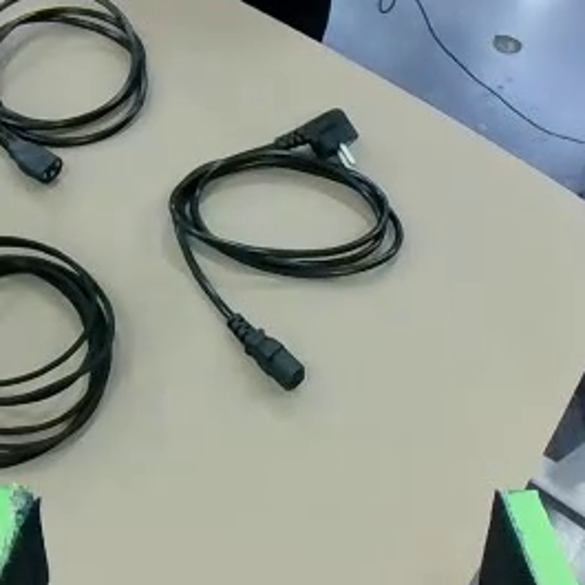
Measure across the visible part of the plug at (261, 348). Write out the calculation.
Physical size ≈ 6.3 cm
Edge pixels: (229, 320), (300, 383)
Size in pixels = √((300 - 229)² + (383 - 320)²) = 95 px
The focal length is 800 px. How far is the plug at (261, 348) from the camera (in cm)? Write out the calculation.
Depth = focal length × physical size / size in pixels = 800 × 6.3 / 95 = 53.1 cm
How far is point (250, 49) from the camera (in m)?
0.673
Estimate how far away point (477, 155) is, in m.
0.636
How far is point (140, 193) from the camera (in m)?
0.593
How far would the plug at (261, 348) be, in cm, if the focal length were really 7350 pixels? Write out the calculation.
Depth = focal length × physical size / size in pixels = 7350 × 6.3 / 95 = 487.4 cm
